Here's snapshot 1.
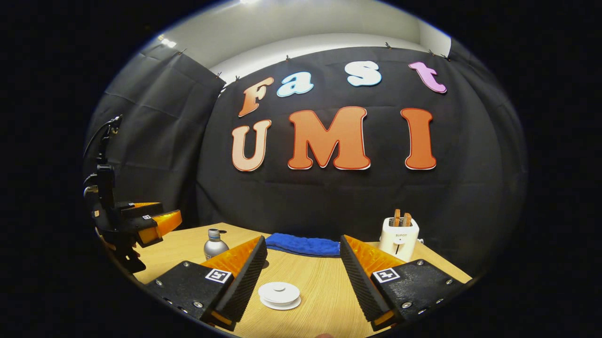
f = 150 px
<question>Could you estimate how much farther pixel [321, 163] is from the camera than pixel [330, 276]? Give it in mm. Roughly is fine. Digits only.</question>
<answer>303</answer>
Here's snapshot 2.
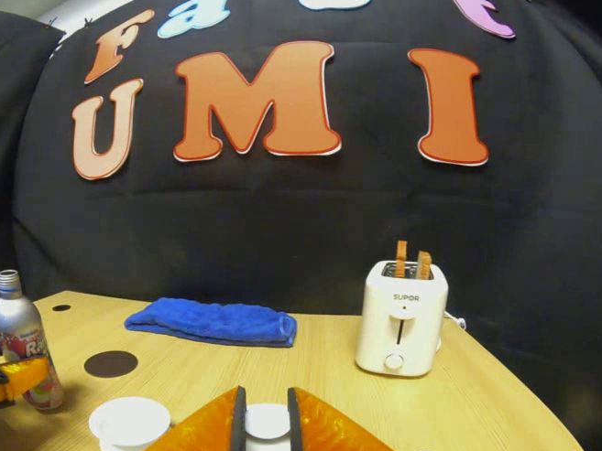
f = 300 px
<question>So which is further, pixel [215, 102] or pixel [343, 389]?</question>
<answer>pixel [215, 102]</answer>
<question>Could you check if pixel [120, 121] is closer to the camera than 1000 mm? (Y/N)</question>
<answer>Y</answer>
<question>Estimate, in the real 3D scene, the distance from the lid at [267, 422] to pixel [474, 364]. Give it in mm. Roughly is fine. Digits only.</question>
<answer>427</answer>
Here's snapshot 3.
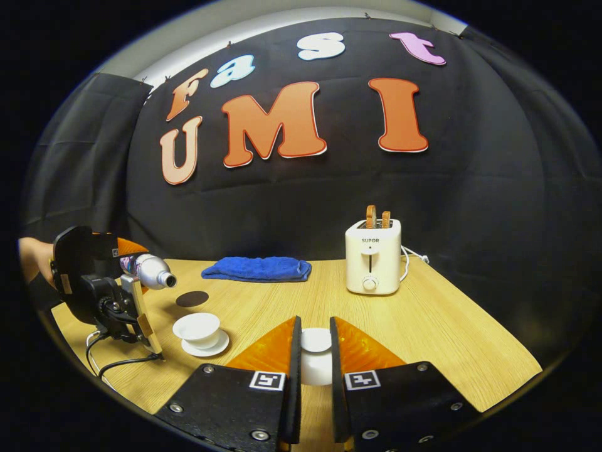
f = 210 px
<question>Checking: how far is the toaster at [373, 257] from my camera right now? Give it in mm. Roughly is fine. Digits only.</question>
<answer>373</answer>
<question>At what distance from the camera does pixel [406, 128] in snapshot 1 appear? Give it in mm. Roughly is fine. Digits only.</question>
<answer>487</answer>
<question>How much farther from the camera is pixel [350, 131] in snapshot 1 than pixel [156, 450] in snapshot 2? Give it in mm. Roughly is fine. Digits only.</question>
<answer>527</answer>
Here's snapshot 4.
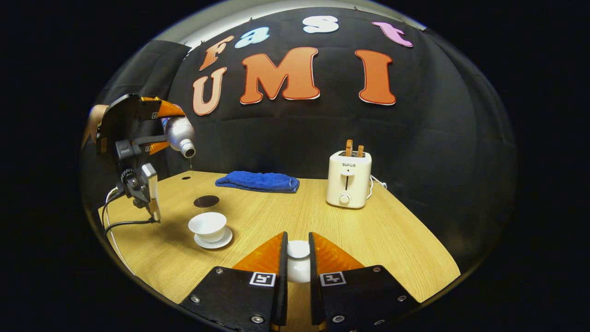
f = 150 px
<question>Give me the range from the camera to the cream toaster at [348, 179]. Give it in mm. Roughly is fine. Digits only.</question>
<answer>365</answer>
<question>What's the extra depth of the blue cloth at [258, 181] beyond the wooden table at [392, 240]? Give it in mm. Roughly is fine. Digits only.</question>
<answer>358</answer>
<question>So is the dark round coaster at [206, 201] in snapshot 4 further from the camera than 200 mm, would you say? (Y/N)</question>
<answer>Y</answer>
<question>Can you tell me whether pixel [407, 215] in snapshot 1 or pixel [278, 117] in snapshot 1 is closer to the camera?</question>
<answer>pixel [407, 215] in snapshot 1</answer>
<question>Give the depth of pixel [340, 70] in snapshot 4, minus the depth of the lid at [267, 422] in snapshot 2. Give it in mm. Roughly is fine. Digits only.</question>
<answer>325</answer>
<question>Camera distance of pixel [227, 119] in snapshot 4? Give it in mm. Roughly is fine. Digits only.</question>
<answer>647</answer>
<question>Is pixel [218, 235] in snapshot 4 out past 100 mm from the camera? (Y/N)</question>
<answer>Y</answer>
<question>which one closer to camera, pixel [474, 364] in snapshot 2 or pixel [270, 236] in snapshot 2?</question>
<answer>pixel [474, 364] in snapshot 2</answer>
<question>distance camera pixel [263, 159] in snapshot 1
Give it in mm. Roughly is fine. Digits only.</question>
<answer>772</answer>
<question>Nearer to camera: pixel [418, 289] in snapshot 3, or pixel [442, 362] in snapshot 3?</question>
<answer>pixel [442, 362] in snapshot 3</answer>
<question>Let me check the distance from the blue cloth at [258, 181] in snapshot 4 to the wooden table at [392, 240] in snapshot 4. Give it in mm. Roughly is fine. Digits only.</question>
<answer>517</answer>
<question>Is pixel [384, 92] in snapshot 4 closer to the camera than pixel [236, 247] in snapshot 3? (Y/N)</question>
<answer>Y</answer>
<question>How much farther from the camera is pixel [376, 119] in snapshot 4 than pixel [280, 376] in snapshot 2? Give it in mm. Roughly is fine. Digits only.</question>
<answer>84</answer>
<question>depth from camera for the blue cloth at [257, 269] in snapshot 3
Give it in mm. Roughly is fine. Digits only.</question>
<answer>612</answer>
